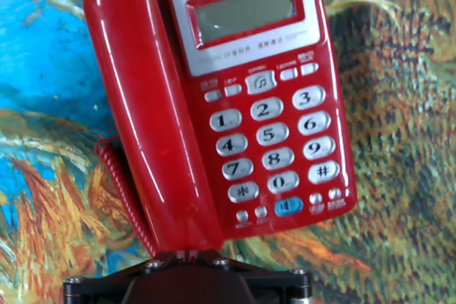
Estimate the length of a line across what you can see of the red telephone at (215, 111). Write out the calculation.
Physical size ~ 15.9 cm
Endpoints: (119, 131), (340, 86)
Apparent size = sqrt((340 - 119)**2 + (131 - 86)**2) = 226 px
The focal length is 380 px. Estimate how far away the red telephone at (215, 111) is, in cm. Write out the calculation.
Depth = focal length * physical size / apparent size = 380 * 15.9 / 226 = 26.7 cm
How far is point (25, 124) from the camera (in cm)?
32.9
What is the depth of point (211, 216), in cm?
26.4
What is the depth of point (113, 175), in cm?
31.4
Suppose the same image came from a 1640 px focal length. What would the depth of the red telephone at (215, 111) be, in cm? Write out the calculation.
Depth = focal length * physical size / apparent size = 1640 * 15.9 / 226 = 115.4 cm
